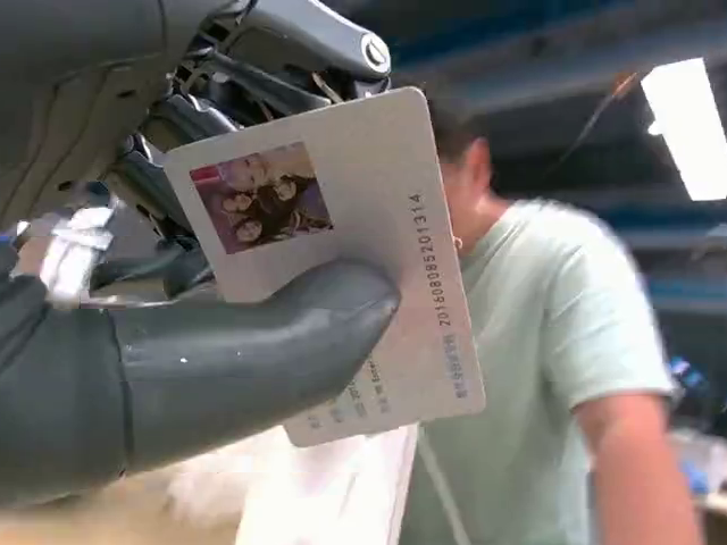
point (527,496) depth value:
648 millimetres.
point (324,458) depth:
467 millimetres.
point (498,409) / point (527,496) distance:
124 millimetres.
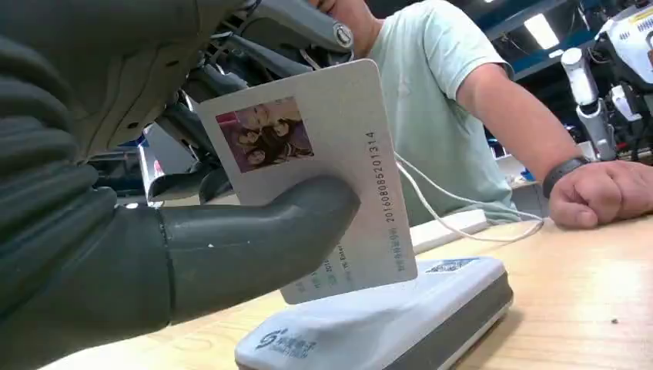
point (442,290) depth value:
149 millimetres.
point (410,167) depth:
701 millimetres.
point (442,290) / point (432,326) distance:
23 millimetres.
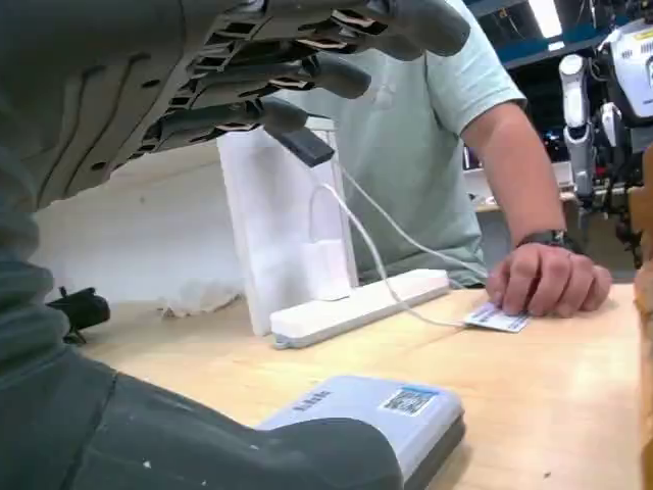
the card located at (497,320) depth value:
394 millimetres.
point (366,131) depth:
710 millimetres.
the card located at (497,320) / point (366,131) distance:
415 millimetres.
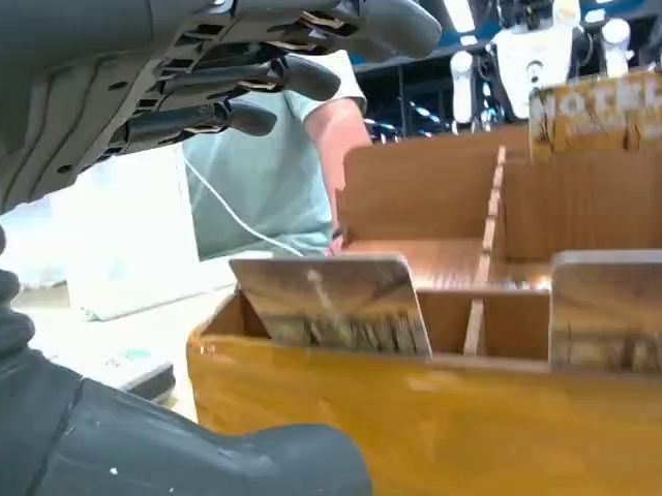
point (649,384) depth value:
94 millimetres.
point (635,297) depth:
84 millimetres.
point (463,456) / point (506,445) distance:
12 millimetres.
